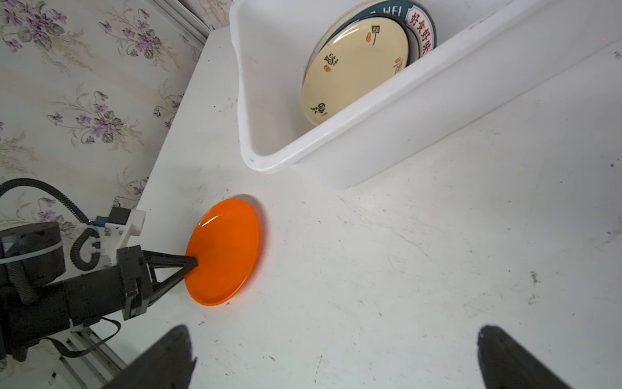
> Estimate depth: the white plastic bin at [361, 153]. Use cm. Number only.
30.2
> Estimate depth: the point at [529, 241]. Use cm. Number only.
26.1
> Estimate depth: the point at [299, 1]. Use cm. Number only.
43.4
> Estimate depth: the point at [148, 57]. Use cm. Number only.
74.7
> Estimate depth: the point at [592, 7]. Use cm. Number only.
20.9
